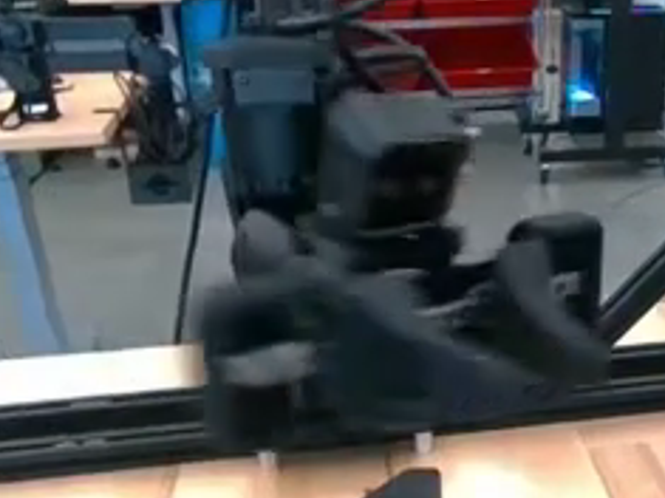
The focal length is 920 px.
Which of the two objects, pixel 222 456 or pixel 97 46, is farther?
pixel 97 46

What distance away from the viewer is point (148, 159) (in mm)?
2103

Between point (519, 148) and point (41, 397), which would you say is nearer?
point (41, 397)

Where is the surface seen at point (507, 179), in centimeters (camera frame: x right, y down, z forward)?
(76.6, -30.4, 399.0)

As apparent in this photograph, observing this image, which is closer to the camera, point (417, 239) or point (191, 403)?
point (417, 239)

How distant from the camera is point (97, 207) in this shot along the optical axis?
3948mm

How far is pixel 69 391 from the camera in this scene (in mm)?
758

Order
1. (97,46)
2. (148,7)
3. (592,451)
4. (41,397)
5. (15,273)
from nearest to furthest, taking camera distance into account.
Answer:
(592,451) → (41,397) → (97,46) → (15,273) → (148,7)

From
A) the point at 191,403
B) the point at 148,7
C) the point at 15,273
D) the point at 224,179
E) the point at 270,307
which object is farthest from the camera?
the point at 148,7

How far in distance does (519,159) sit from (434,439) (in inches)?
147.04

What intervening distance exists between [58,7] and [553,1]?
7.950 feet

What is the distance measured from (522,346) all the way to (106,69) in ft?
6.45

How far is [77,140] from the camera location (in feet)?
6.29

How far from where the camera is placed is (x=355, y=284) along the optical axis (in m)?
0.34

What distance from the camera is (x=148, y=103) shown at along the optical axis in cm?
215.5

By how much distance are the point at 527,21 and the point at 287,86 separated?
13.633 feet

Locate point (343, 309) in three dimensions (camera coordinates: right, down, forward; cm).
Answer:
(0.5, 2.2, 33.0)

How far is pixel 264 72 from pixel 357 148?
6.6 cm

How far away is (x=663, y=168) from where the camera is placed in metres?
4.03

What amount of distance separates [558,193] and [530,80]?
903mm

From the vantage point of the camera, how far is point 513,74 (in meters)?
4.49

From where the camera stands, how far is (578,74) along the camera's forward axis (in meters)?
4.16

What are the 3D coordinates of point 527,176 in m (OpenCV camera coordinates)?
(0.859, -0.321, 4.015)
